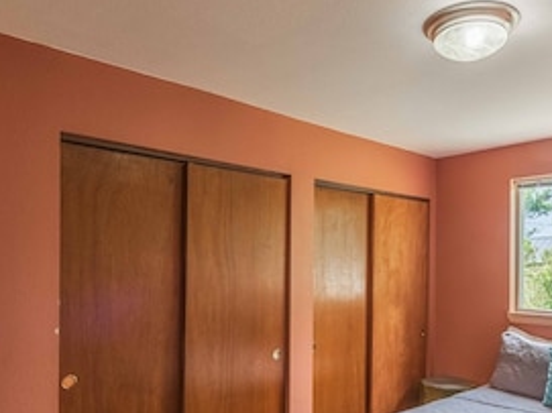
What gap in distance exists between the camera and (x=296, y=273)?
10.9ft

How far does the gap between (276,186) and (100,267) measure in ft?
3.92

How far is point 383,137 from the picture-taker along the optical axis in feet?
12.6

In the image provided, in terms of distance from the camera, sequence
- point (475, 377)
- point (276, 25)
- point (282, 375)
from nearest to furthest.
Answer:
point (276, 25)
point (282, 375)
point (475, 377)

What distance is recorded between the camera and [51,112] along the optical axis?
8.09 ft

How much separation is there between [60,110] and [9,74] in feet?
0.76

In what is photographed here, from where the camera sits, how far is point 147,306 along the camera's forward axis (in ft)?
8.96

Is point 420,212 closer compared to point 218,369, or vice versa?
point 218,369

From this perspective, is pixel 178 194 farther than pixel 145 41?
Yes

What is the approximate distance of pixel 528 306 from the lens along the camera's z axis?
373 centimetres

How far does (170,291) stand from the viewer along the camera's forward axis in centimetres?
282

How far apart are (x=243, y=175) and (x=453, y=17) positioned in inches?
61.7

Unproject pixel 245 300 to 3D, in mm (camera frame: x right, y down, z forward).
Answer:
(-170, 585, 3077)

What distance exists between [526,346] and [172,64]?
2.87m

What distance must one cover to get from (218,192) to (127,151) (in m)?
0.56

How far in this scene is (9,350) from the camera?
7.26 ft

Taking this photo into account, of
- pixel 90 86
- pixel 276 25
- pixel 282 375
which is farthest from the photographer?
pixel 282 375

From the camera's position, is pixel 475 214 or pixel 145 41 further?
pixel 475 214

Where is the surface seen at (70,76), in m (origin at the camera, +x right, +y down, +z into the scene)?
(-0.92, -0.57, 2.54)

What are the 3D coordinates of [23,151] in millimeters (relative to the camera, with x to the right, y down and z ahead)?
(-1066, -213, 2355)

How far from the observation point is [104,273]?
2608 mm

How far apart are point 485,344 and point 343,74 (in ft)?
8.32

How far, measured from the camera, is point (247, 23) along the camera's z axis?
2.18 metres
